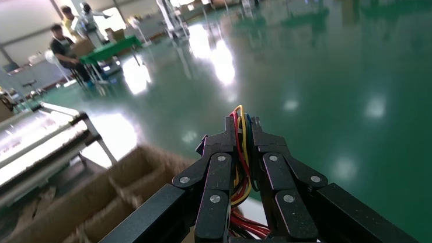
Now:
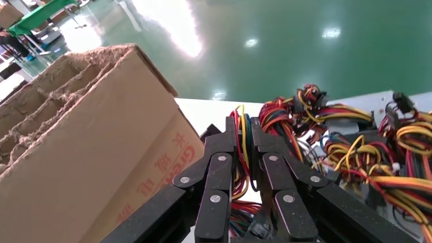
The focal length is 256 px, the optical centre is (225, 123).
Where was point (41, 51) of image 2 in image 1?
[100, 80]
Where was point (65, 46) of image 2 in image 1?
[121, 79]
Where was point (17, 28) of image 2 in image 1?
[88, 58]
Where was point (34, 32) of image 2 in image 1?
[99, 63]
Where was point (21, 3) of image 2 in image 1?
[97, 38]
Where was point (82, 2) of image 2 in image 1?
[145, 42]
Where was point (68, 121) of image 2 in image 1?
out of view
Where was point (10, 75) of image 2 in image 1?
[77, 122]
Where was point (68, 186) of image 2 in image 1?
out of view
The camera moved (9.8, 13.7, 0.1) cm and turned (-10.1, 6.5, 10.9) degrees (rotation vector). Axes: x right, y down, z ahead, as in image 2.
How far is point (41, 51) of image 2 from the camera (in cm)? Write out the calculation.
Same point in image 1: (100, 80)
Lens distortion: small
Without the rotation = (100, 80) rotated by (10.1, -6.5, -10.9) degrees = (45, 58)
Parallax in y = 58 − 51 = 7 px, too small to triangulate
Depth by eye ≈ 531.9 cm
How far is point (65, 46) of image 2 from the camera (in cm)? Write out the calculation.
Same point in image 1: (121, 79)
Lens distortion: small
Without the rotation = (121, 79) rotated by (10.1, -6.5, -10.9) degrees = (68, 53)
Parallax in y = 53 − 46 = 7 px, too small to triangulate
Depth by eye ≈ 476.8 cm
